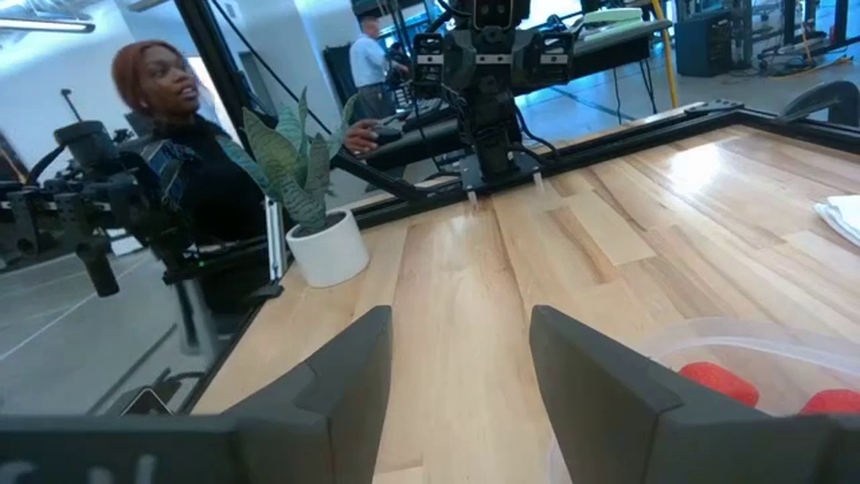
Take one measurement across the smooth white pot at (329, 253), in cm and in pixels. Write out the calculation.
Actual size ≈ 9.0 cm
Edges: (297, 263), (360, 235)
Size in the image = √((360 - 297)² + (263 - 235)²) = 69 px
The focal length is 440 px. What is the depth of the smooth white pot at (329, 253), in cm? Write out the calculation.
Depth = focal length × actual size / size in the image = 440 × 9.0 / 69 = 57.4 cm
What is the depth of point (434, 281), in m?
0.50
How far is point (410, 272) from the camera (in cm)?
54.4
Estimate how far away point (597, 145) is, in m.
0.72
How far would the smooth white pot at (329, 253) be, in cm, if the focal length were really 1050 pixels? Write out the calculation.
Depth = focal length × actual size / size in the image = 1050 × 9.0 / 69 = 137.0 cm
